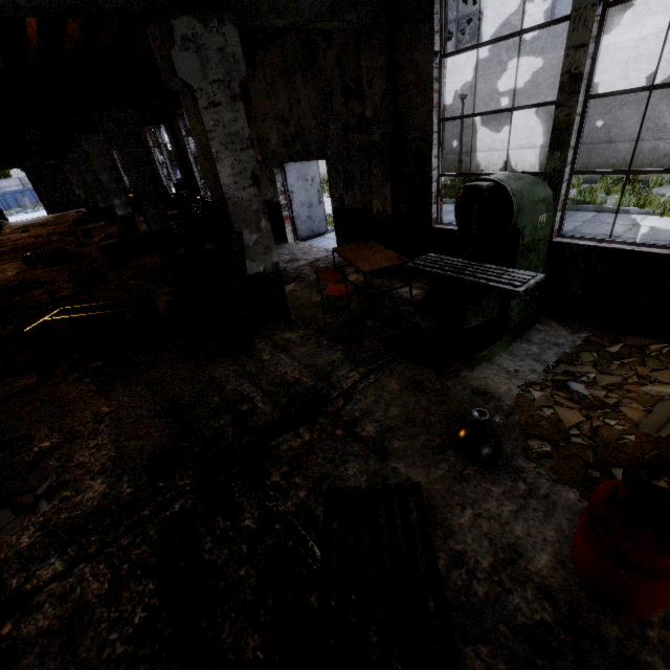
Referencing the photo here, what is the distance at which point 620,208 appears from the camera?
8.64m

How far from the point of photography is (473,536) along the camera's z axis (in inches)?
95.9

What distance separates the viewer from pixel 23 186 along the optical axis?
4738 cm

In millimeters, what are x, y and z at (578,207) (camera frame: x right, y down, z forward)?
(6783, -3545, 9336)

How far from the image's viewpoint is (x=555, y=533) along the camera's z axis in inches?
93.7

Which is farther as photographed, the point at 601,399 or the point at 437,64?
the point at 437,64

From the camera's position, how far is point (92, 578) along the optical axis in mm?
2547

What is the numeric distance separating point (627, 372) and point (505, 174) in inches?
97.2

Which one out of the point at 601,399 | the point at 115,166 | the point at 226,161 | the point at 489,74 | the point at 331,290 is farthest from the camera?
the point at 115,166

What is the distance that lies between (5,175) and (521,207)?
7016cm

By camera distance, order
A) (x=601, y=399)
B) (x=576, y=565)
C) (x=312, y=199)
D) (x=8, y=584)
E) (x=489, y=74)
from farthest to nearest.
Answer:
(x=489, y=74) > (x=312, y=199) > (x=601, y=399) > (x=8, y=584) > (x=576, y=565)

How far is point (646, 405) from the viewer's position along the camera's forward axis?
3.04m

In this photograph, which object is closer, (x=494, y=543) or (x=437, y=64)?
(x=494, y=543)

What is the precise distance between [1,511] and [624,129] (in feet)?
54.7

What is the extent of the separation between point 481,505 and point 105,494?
3.39m

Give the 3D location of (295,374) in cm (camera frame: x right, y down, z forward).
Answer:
(-52, 52, 443)

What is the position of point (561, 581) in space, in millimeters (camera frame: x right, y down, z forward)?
(1446, 1572, 2137)

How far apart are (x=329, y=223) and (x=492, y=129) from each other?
8195 millimetres

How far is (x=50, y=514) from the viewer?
10.1ft

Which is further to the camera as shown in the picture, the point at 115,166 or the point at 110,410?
the point at 115,166

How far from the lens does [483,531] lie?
246cm

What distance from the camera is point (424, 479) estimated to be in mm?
2873

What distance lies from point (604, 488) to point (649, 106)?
13.8m
